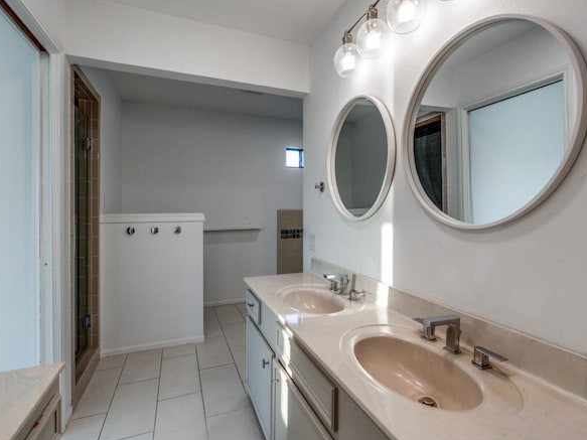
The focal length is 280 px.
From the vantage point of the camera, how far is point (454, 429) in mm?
577

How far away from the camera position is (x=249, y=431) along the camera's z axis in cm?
163

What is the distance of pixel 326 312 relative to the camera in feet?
5.28

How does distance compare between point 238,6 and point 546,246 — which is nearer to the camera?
point 546,246

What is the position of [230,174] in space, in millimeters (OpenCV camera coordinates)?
(-843, -601, 3818)

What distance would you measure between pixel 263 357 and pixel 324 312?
41cm

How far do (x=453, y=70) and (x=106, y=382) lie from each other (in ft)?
9.49

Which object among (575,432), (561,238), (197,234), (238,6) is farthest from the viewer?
(197,234)

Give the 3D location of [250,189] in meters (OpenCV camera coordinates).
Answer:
(-0.59, -0.41, 3.91)

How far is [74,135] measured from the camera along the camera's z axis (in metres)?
1.89

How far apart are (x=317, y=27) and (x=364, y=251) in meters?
1.62

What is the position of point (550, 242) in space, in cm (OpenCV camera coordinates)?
(70, 6, 76)

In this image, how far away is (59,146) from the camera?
1659 mm

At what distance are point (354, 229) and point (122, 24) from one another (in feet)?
6.36

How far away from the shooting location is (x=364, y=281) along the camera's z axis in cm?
153

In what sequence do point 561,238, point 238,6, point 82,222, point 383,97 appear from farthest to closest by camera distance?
point 82,222
point 238,6
point 383,97
point 561,238

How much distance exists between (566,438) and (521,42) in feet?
3.35

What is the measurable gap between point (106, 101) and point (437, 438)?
3.35m

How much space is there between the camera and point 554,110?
29.9 inches

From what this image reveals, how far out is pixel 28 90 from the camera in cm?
158

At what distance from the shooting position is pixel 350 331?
3.47ft

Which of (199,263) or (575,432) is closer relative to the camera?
(575,432)

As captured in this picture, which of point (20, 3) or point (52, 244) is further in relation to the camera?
point (52, 244)
